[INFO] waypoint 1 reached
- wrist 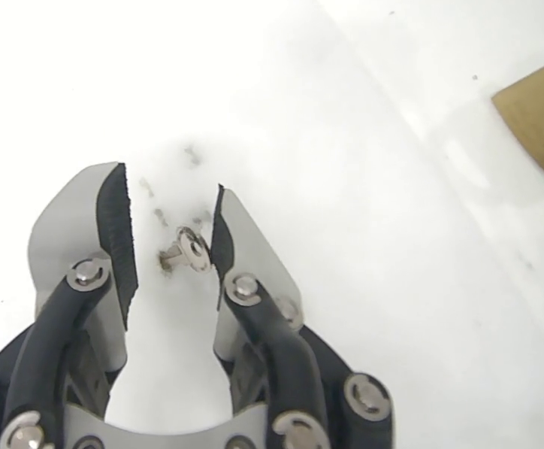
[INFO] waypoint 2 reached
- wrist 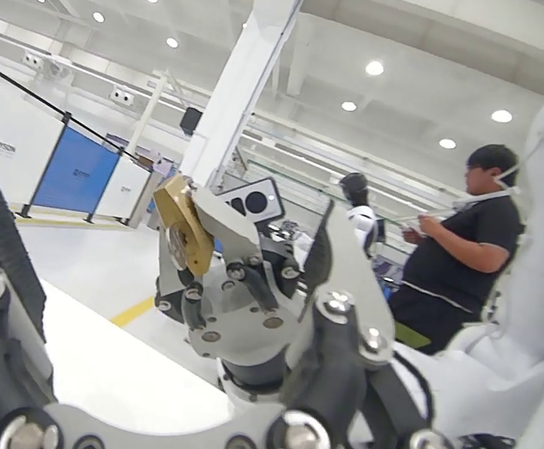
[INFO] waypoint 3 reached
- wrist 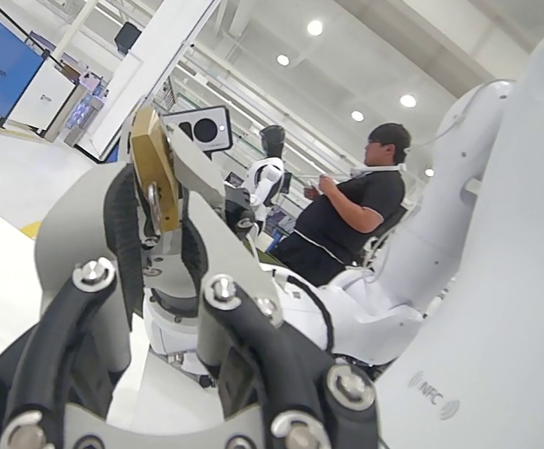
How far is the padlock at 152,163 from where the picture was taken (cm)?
12.2 cm
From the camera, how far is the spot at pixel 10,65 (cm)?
314.0 cm
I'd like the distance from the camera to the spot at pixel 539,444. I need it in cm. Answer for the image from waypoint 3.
18.9 cm
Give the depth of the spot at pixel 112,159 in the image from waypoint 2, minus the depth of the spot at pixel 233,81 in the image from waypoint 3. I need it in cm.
-183.0 cm
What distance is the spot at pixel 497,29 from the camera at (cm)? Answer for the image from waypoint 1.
15.4 cm
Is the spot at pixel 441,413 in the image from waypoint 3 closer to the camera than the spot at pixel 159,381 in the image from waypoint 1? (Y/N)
N
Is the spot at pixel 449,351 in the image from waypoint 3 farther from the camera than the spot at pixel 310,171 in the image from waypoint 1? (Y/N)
Y
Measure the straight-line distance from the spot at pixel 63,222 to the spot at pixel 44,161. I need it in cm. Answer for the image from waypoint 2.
82.4 cm
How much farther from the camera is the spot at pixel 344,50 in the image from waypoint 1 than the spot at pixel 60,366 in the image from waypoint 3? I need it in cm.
8.3 cm
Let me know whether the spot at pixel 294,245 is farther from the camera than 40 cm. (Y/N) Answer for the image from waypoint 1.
N
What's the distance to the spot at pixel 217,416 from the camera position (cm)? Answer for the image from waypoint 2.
58.7 cm
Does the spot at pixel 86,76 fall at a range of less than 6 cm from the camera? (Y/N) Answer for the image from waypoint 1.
N
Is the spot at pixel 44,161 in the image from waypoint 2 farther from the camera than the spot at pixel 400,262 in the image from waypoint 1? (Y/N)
Y
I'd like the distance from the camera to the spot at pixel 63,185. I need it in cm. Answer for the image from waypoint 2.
354.0 cm
